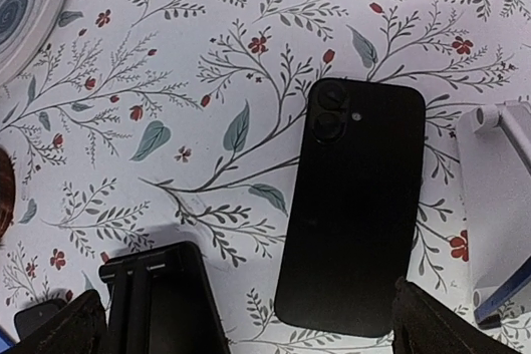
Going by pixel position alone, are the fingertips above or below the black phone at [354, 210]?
In the frame, the fingertips are below the black phone at [354, 210].
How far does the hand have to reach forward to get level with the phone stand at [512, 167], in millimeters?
It's 75 millimeters.
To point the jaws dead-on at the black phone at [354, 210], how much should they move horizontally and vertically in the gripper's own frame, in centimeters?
Move the gripper 5.9 centimeters to the right and 2.6 centimeters down.
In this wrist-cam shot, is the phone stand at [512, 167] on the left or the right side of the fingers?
Right for the phone stand at [512, 167].
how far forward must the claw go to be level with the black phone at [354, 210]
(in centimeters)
That'd be 8.1 centimeters.
